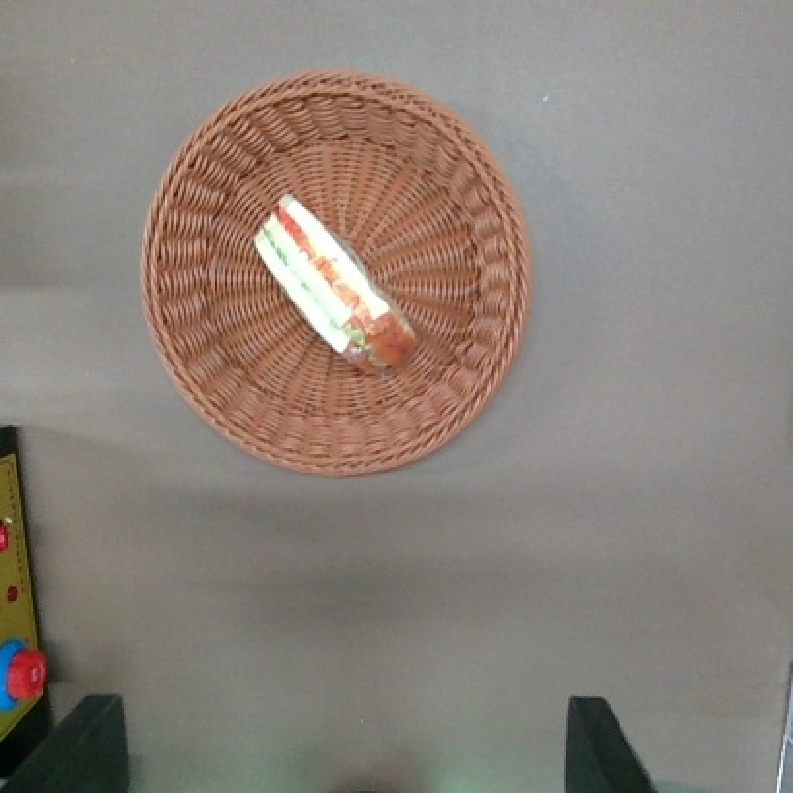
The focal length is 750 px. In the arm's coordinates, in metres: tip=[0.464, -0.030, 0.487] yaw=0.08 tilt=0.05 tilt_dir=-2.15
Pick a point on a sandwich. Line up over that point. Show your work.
Sandwich: pixel (332, 284)
Spot straight below the gripper: (408, 415)
Offset right in the image: about -0.049 m
Offset up in the image: about 0.102 m
Image right, in the arm's axes = (cos(yaw), sin(yaw)) = (cos(0.08), sin(0.08)) = (0.997, 0.080)
Image up, in the arm's axes = (-sin(yaw), cos(yaw)) = (-0.080, 0.997)
Move = offset right * image right + offset up * image up = -0.049 * (0.997, 0.080) + 0.102 * (-0.080, 0.997) = (-0.057, 0.098) m
New position = tip + move = (0.464, -0.030) + (-0.057, 0.098) = (0.407, 0.068) m
Length of the move = sqrt((-0.057)^2 + 0.098^2) = 0.113 m
Lined up already (within 0.02 m)? 0.113 >= 0.02, so no
